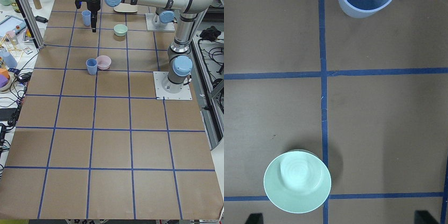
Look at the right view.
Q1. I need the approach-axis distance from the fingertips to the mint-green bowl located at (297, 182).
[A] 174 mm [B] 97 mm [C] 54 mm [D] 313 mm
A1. D

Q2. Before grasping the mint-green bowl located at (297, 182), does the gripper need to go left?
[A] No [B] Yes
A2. B

